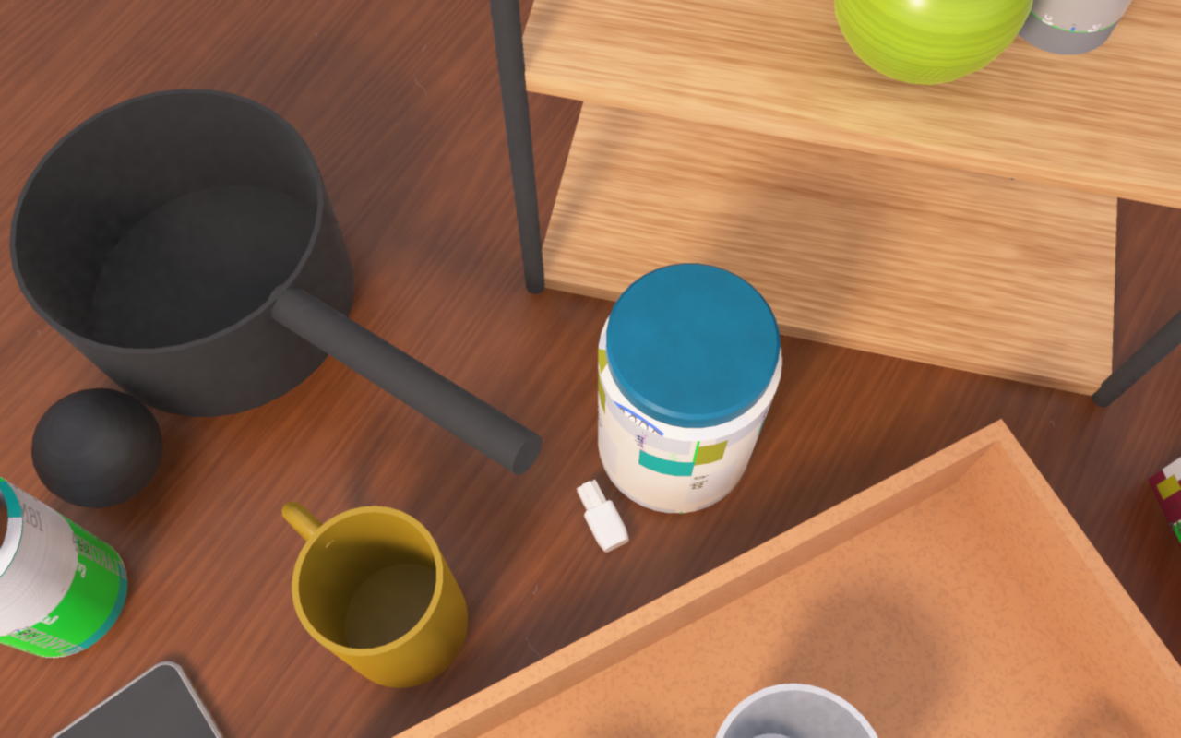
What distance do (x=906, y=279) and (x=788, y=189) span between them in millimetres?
95

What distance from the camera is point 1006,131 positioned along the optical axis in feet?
1.56

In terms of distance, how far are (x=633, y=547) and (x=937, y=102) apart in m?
0.29

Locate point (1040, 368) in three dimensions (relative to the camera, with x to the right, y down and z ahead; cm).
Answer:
(26.7, 0.0, 63.9)

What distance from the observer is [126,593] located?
1.970ft

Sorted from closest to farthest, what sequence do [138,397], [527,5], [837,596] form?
[837,596] → [138,397] → [527,5]

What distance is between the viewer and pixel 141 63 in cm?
75.2

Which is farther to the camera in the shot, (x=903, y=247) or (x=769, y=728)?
(x=903, y=247)

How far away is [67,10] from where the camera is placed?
0.77 m

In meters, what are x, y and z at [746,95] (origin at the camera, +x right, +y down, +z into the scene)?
(0.070, -0.123, 0.484)

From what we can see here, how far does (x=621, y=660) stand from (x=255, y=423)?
0.843 feet

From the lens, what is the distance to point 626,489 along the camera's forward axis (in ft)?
1.98

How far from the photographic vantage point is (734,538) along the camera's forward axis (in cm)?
61.1

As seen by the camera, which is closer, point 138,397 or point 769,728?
point 769,728

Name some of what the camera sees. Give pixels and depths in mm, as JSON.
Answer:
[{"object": "ball", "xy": [97, 447], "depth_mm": 569}, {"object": "jar", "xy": [685, 385], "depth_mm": 493}]

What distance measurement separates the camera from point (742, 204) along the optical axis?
27.04 inches

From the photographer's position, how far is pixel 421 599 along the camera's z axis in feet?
1.95

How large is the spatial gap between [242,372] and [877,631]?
378 millimetres
